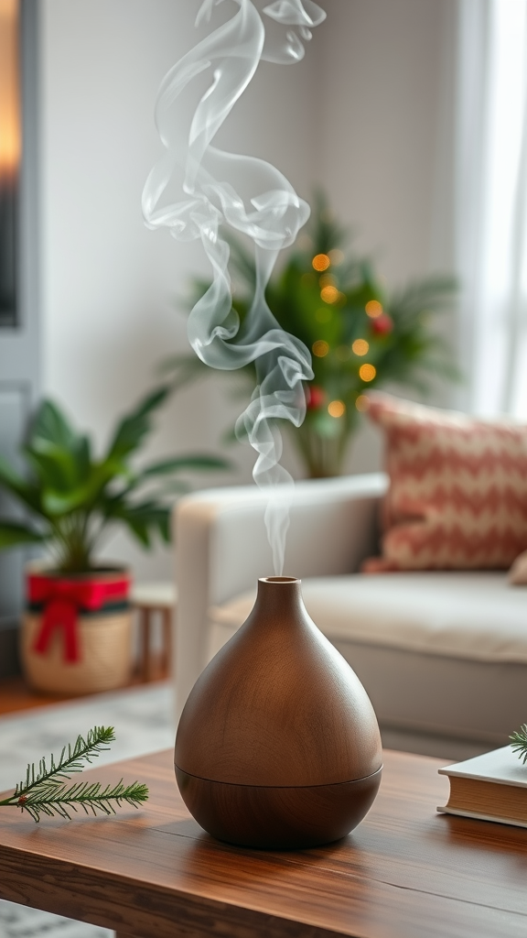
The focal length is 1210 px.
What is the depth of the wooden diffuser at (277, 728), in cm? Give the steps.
Edge pixels: (277, 576), (277, 848)
Real size ~ 23.2 cm
Size in pixels = 848 - 576 = 272 px
Depth = focal length * real size / size in pixels = 1210 * 23.2 / 272 = 103.2 cm
